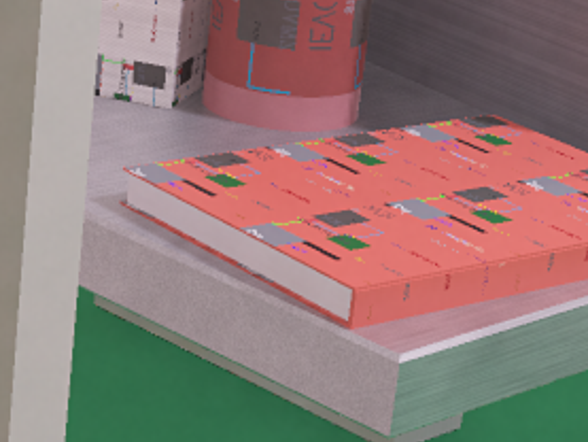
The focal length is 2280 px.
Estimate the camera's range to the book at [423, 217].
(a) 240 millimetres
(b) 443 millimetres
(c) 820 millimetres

(c)

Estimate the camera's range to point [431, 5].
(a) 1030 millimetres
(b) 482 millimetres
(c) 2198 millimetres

(a)

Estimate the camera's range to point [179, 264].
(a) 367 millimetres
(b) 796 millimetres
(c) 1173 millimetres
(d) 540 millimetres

(b)

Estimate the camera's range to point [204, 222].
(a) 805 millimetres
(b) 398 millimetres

(a)

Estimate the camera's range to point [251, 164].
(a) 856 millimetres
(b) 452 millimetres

(a)

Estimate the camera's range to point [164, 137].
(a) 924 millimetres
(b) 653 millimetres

(a)

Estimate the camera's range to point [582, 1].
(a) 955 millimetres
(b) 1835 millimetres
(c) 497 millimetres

(a)

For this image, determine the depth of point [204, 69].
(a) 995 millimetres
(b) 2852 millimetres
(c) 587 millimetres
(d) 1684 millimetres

(a)

